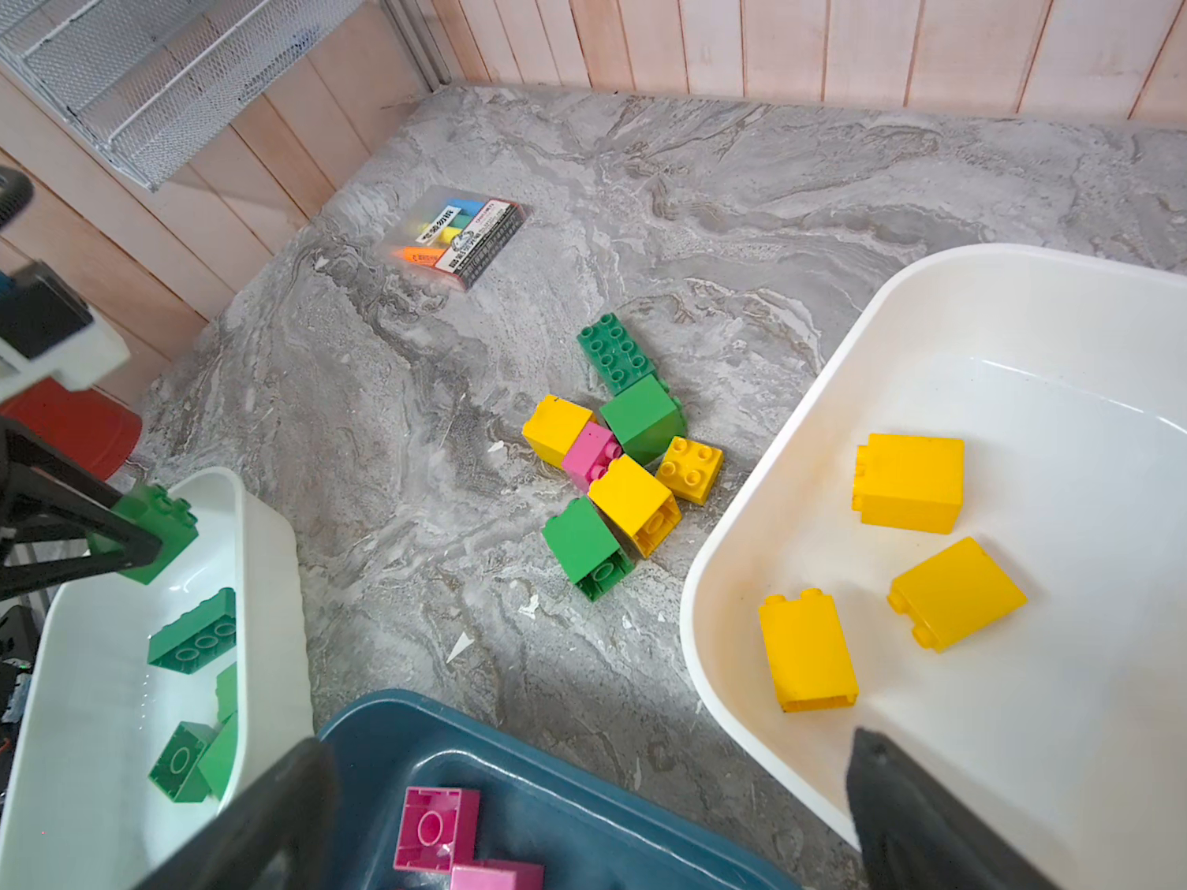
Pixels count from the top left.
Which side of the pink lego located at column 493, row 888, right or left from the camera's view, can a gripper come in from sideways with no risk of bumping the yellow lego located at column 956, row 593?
left
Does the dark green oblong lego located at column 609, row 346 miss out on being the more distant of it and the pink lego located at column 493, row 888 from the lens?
no
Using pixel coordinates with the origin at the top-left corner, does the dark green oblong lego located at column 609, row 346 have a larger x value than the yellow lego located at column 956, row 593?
no
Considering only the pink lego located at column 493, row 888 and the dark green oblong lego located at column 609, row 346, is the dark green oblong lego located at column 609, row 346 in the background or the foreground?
the background
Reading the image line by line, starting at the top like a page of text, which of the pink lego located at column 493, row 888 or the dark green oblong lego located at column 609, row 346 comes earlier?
the dark green oblong lego
